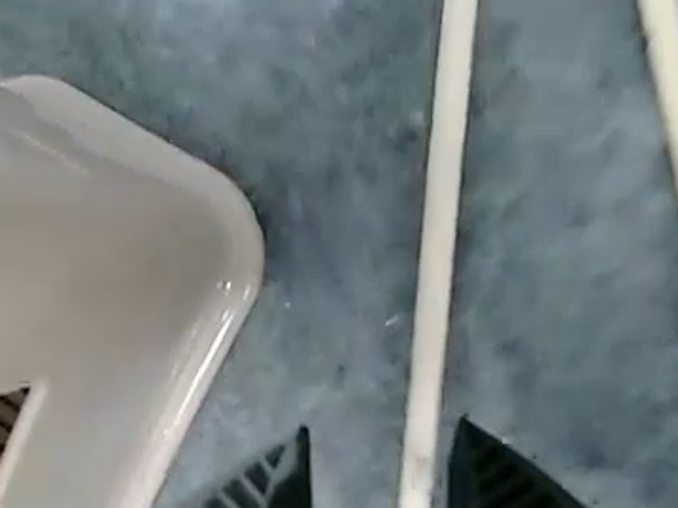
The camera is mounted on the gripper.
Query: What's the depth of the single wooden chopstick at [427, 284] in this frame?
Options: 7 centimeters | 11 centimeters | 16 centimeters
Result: 16 centimeters
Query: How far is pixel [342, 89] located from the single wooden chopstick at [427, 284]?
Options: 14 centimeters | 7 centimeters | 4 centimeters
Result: 4 centimeters
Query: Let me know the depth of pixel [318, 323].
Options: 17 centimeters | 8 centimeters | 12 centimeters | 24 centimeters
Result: 17 centimeters
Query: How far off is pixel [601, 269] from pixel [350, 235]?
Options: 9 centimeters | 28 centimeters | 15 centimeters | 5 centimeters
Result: 5 centimeters
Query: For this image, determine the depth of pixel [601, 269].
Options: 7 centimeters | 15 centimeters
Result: 15 centimeters
